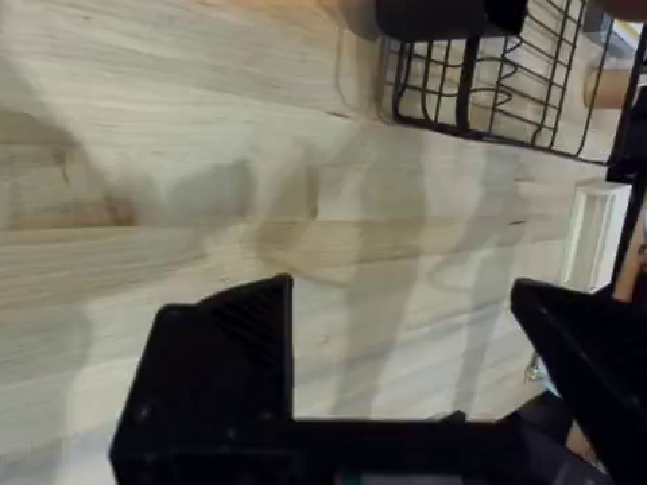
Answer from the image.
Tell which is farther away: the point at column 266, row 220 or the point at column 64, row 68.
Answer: point at column 266, row 220
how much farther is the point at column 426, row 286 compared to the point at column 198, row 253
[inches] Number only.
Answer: 9.2
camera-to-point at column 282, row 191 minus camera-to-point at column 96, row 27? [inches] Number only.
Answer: 4.9
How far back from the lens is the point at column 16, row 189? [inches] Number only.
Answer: 10.1
